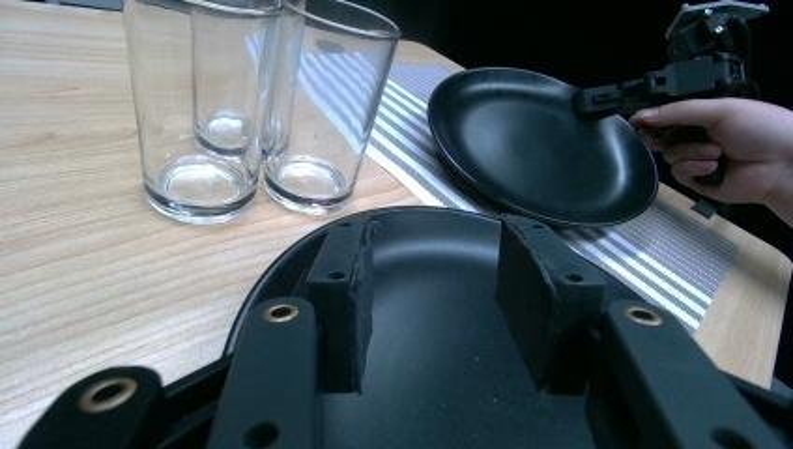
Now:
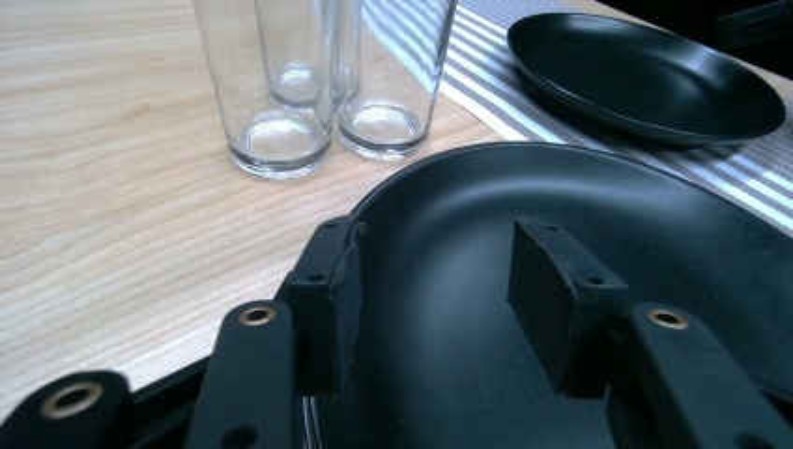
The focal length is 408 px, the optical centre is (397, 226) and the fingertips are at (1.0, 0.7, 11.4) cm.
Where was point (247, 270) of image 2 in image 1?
[152, 318]
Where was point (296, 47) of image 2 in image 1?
[229, 96]
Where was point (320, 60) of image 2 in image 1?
[253, 112]
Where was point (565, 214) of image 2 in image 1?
[474, 275]
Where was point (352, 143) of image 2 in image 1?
[277, 194]
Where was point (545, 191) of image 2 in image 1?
[457, 253]
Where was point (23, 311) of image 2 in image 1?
out of view
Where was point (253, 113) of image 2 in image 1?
[176, 155]
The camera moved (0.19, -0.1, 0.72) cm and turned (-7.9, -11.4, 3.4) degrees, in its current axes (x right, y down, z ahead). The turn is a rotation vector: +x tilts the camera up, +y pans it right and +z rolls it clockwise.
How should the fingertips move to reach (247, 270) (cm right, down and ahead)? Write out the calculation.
In image 1: (152, 318)
Lens distortion: small, but the shift is too small to rely on once the turn is undone
Depth by eye ≈ 17.8 cm
Right of the camera = (x - centre x) · depth / focal length = (247 - 397) · 17.8 / 408 = -6.5 cm
Down from the camera = (y - centre y) · depth / focal length = (270 - 226) · 17.8 / 408 = 1.9 cm
Offset = (right, down, depth) - fingertips = (-6.5, 1.9, 17.8) - (1.0, 0.7, 11.4) = (-7.5, 1.2, 6.4) cm
Between the fingers? no
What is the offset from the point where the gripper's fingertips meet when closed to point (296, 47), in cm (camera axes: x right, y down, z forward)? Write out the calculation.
In image 1: (229, 96)
Lens distortion: small
Corrected for the turn = (229, 96) rotated by (7.9, 11.4, -3.4) degrees = (303, 49)
Shift in x = 303 - 296 = 7 px, too small to triangulate
Depth by eye ≈ 17.4 cm
Right of the camera = (x - centre x) · depth / focal length = (296 - 397) · 17.4 / 408 = -4.3 cm
Down from the camera = (y - centre y) · depth / focal length = (47 - 226) · 17.4 / 408 = -7.6 cm
Offset = (right, down, depth) - fingertips = (-4.3, -7.6, 17.4) - (1.0, 0.7, 11.4) = (-5.3, -8.3, 6.0) cm
Between the fingers? no
